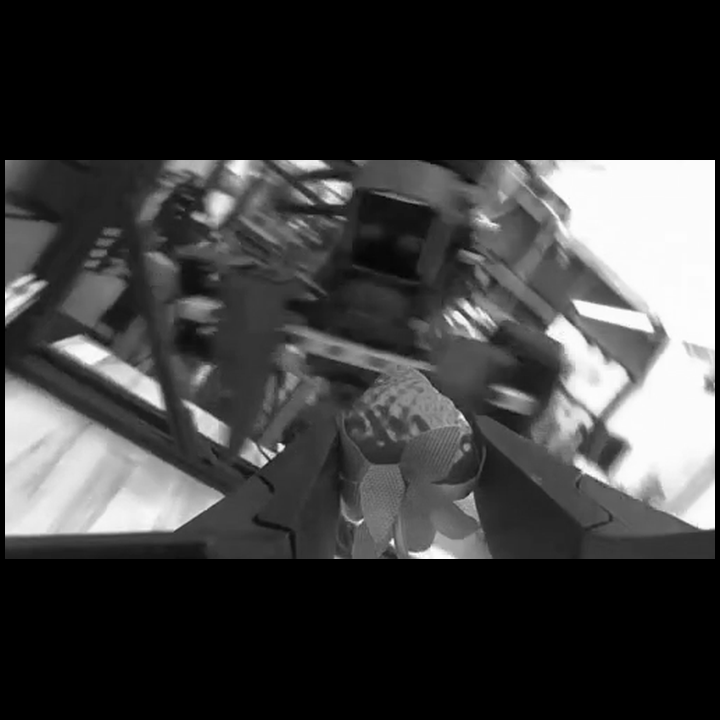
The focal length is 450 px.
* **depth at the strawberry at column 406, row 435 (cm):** 9.1
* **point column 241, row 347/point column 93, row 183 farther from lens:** point column 93, row 183
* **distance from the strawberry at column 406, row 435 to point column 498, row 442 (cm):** 1.8
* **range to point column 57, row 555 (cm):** 3.5
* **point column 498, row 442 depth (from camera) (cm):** 8.9
